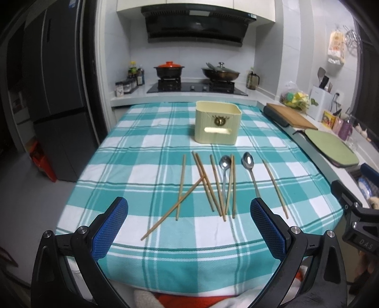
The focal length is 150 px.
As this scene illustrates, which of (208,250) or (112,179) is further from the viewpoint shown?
(112,179)

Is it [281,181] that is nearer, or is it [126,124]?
[281,181]

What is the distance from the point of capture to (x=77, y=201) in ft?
0.971

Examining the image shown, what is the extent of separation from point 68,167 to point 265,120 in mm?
1728

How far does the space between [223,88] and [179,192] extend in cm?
100.6

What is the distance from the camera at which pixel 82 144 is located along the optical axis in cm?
95.7

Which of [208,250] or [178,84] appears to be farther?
[178,84]

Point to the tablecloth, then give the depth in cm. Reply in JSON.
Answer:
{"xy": [189, 258], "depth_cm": 21.9}

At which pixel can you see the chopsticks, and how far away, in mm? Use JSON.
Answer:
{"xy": [208, 183], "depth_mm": 372}

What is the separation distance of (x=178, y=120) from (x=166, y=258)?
0.592 metres

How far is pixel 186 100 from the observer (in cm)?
89.1

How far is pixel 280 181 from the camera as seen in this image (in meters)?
0.378

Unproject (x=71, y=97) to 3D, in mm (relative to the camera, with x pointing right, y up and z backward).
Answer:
(-830, 420, -727)

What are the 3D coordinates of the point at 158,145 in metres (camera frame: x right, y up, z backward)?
(-0.104, 0.040, -0.513)

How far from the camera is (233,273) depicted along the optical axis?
19.1 centimetres

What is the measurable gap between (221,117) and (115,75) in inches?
35.30

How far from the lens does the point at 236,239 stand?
0.813 feet

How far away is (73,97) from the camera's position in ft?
2.391

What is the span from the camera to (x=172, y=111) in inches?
30.61
